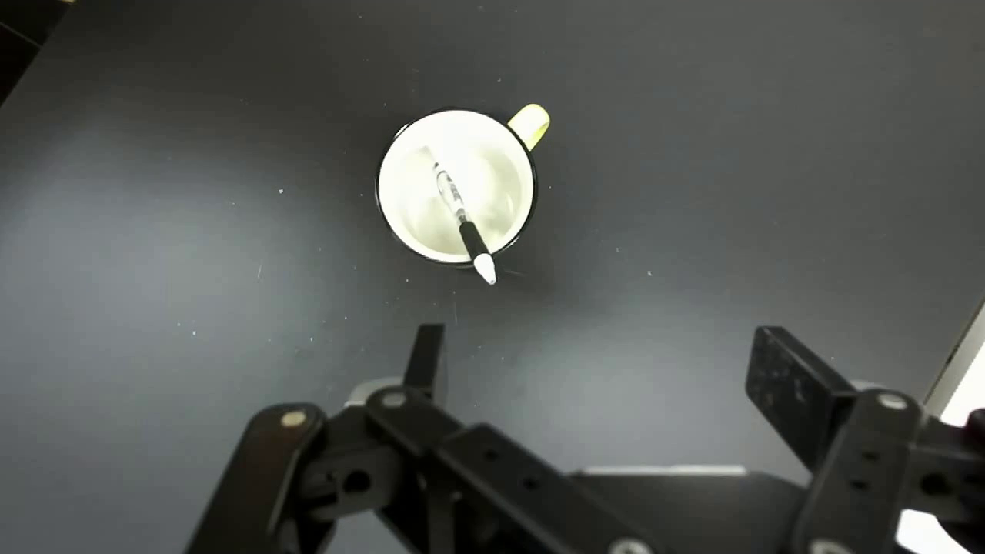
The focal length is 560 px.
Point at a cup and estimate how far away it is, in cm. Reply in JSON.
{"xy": [480, 145], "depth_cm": 34.0}
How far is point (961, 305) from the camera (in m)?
0.42
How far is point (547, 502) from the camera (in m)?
0.08
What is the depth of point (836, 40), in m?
0.43
